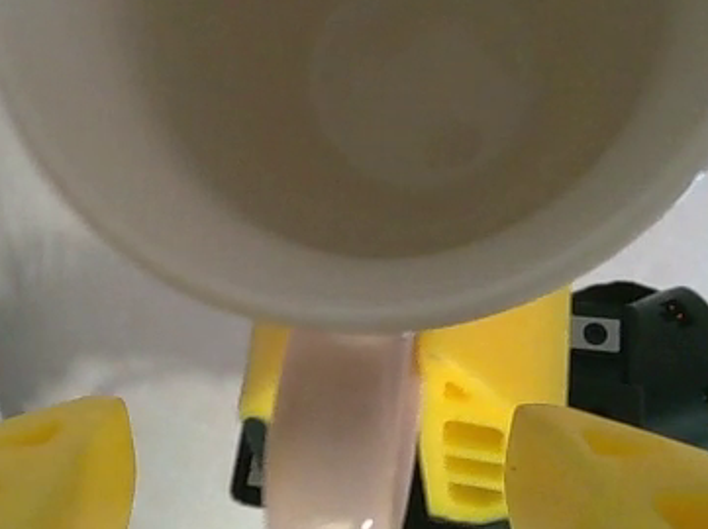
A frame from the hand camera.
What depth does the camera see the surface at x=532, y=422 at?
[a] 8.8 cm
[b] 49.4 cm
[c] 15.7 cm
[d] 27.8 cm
a

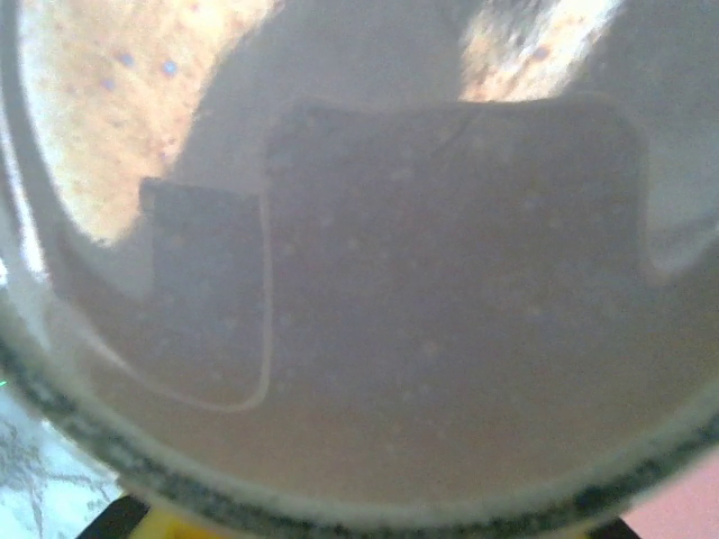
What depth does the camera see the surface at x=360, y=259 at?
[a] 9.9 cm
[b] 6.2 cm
a

